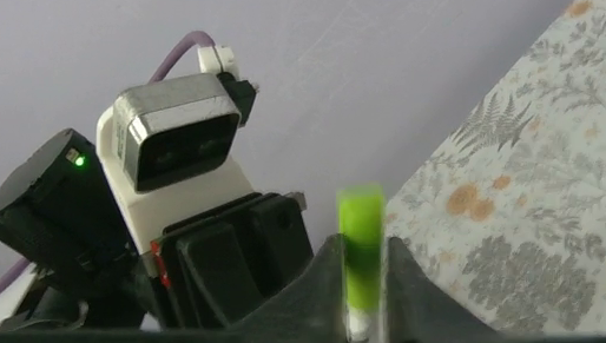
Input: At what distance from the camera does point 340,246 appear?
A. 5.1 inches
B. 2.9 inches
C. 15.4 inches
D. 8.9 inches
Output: A
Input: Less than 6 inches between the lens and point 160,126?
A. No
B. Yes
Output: A
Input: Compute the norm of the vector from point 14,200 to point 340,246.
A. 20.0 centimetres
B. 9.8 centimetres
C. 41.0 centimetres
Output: A
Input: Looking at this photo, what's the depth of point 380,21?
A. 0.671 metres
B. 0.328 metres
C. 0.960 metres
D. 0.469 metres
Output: A
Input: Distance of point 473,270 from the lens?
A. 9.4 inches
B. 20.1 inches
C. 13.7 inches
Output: B
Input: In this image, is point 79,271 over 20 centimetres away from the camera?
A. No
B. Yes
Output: B
